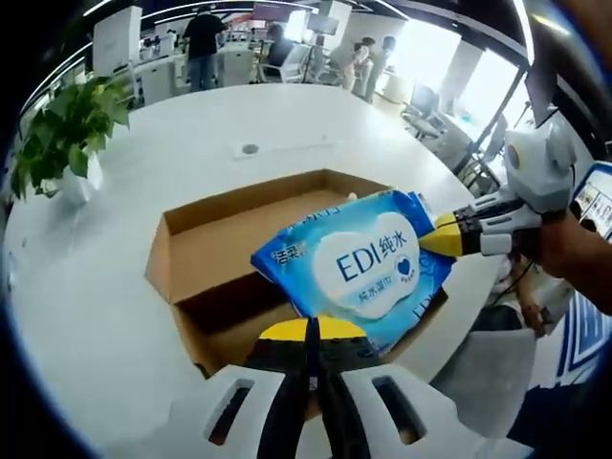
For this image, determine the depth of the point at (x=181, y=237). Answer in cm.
25.1 centimetres
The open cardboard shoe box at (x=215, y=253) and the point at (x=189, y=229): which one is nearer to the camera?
The open cardboard shoe box at (x=215, y=253)
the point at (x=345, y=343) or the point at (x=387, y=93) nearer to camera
The point at (x=345, y=343)
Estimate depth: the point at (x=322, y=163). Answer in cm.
46.3 centimetres
